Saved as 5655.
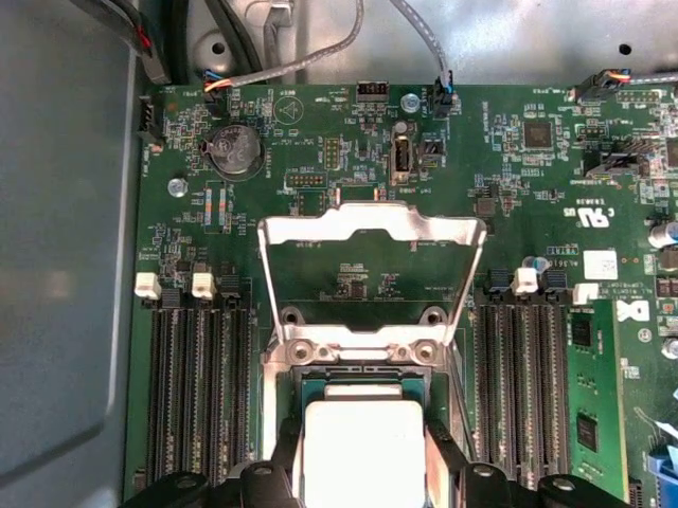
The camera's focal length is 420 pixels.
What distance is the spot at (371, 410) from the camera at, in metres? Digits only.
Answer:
0.148
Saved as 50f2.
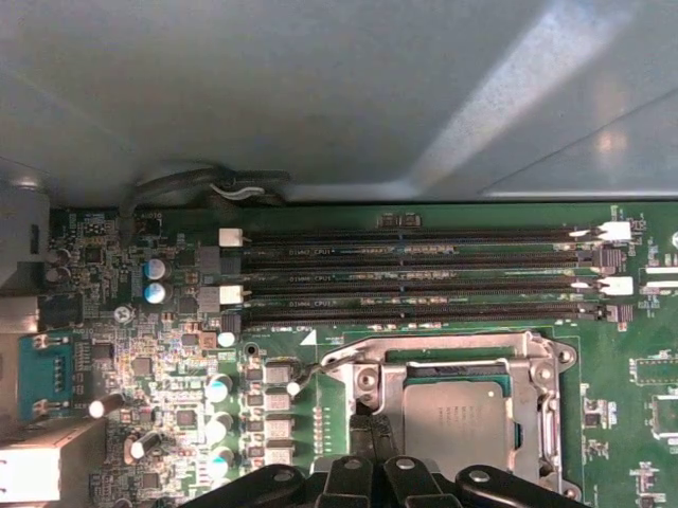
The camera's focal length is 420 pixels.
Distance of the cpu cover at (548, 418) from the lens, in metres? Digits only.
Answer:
0.162
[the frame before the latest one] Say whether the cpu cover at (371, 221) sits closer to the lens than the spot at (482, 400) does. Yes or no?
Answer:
Yes
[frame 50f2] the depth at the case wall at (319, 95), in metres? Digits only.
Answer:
0.081
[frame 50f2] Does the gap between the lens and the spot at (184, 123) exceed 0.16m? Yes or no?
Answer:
No
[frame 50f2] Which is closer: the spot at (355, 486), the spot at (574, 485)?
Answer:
spot at (355, 486)
